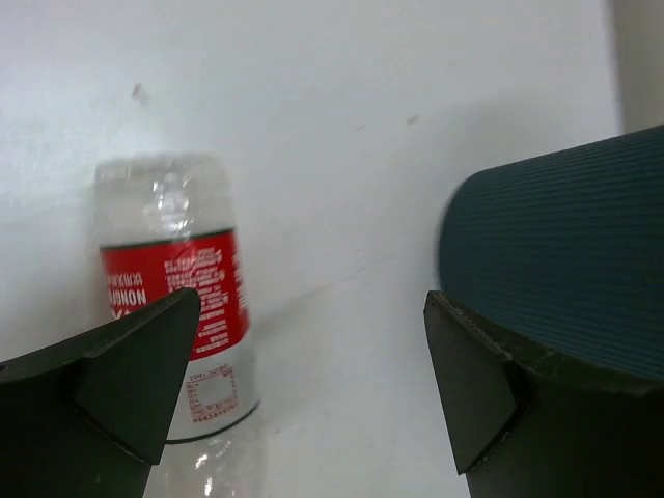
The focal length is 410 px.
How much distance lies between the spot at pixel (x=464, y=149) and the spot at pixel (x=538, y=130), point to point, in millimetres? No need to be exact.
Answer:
130
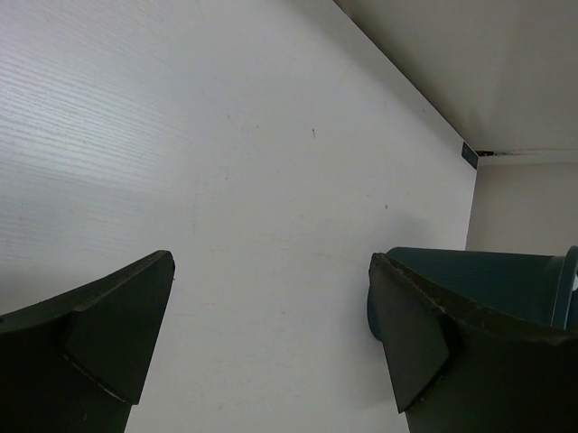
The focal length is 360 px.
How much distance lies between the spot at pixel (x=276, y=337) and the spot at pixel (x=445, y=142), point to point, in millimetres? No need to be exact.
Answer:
534
